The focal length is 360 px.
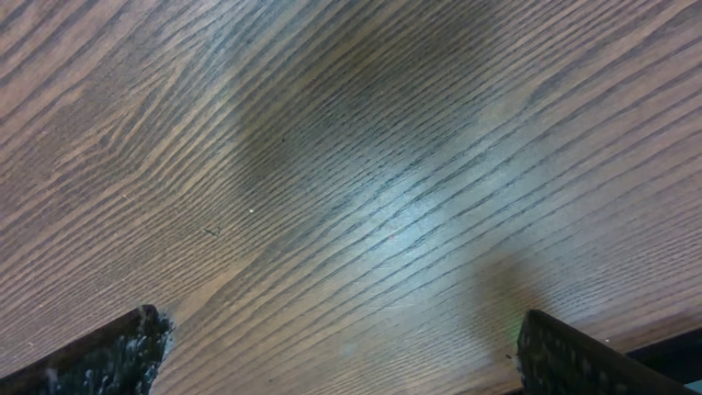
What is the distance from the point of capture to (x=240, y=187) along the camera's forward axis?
177mm

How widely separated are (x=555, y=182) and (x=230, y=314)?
0.656ft

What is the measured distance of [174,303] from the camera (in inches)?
8.60

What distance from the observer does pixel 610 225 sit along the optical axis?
18.8cm

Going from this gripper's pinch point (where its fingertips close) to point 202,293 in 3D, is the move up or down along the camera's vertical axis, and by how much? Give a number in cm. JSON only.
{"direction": "down", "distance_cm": 2.4}

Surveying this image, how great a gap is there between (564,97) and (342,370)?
0.22 metres

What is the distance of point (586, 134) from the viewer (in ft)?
0.53

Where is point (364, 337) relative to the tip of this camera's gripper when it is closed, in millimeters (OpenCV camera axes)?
(11, 58, 139)

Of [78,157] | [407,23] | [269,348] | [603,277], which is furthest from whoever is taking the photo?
[269,348]

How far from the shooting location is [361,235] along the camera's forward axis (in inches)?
7.55

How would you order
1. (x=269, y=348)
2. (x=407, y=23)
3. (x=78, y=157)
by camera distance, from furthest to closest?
(x=269, y=348) → (x=78, y=157) → (x=407, y=23)

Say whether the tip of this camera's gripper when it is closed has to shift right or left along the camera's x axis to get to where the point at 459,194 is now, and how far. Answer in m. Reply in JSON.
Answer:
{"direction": "right", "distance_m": 0.056}

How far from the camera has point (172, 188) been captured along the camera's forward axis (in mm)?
178

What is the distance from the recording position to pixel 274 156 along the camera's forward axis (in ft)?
0.55

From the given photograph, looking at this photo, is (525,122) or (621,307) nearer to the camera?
(525,122)

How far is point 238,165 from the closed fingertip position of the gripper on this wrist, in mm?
105

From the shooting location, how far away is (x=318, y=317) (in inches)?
8.82

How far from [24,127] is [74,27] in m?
0.06

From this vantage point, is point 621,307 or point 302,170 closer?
point 302,170

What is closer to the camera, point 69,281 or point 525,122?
point 525,122

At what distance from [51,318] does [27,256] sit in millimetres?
52

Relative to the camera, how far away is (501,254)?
198 millimetres

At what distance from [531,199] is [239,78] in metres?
0.15

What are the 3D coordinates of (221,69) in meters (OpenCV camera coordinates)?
(-0.053, -0.053, 0.149)

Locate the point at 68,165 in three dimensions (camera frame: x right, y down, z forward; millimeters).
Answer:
(-136, -15, 172)

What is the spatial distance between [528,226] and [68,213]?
243 mm

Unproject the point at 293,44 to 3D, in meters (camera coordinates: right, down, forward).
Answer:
(-0.022, -0.061, 0.144)
